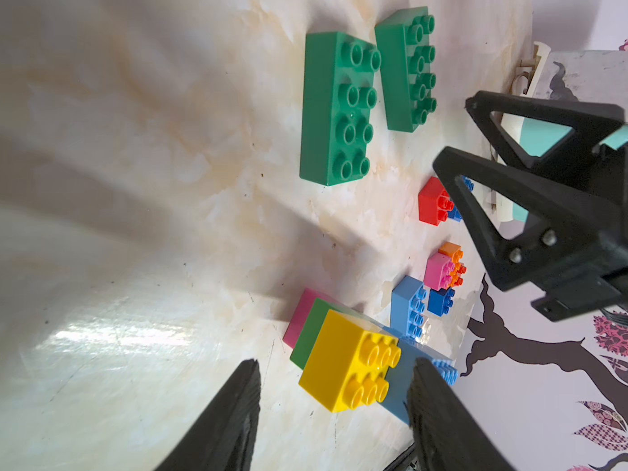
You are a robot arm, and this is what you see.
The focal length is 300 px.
Prompt: Starting at the camera, which would the arm touch after the longer straight move, the yellow brick at column 354, row 354 or the pink brick at column 438, row 271?
Response: The pink brick

Prompt: Would a robot be mistaken if it reported that the green brick at column 342, row 59 appears right of the pink brick at column 438, row 271 in the camera image?
Response: Yes

Prompt: To bring the camera into contact with one of the yellow brick at column 354, row 354 or the pink brick at column 438, row 271, which needs more travel?
Response: The pink brick

Prompt: Suppose a bug flipped the camera feed horizontally. Would the green brick at column 342, row 59 then show up to the right or left of the pink brick at column 438, row 271?
Response: Right

Prompt: Pulling a blind down over this picture from the top, which disappears first: the pink brick at column 438, row 271 or the green brick at column 342, row 59?
Response: The green brick

